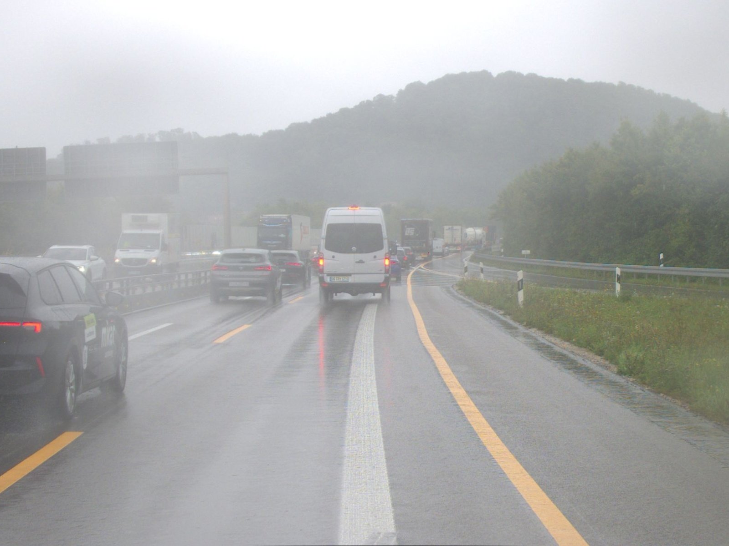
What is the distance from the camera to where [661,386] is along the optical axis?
1797cm

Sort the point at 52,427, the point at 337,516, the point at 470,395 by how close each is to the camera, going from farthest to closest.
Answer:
the point at 470,395 → the point at 52,427 → the point at 337,516

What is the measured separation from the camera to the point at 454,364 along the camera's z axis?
20.1 meters

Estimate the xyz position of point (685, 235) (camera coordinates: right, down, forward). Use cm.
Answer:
(1551, -179, 7536)

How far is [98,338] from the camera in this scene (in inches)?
556

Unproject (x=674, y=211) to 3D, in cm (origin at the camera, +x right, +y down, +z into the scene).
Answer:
(1551, -305, 7803)

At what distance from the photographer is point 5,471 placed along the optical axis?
1222 centimetres

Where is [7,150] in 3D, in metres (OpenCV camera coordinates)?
(-2.80, -0.95, 12.29)

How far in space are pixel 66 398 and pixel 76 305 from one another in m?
0.76

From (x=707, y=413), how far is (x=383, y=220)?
27.6 metres

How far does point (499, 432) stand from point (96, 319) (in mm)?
3446

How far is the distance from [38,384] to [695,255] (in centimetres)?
6471

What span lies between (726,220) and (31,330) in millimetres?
59909

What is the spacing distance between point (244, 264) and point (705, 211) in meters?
36.5

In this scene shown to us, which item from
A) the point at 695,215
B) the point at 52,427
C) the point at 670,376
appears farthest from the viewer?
the point at 695,215

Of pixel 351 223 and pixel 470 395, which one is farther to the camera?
pixel 351 223

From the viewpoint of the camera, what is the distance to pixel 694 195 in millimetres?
77440

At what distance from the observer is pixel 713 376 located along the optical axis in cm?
1713

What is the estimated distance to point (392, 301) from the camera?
41.8 meters

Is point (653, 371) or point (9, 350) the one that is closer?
point (9, 350)

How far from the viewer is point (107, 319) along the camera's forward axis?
12.5 metres

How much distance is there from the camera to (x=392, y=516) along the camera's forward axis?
8969mm

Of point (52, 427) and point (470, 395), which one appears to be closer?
point (52, 427)
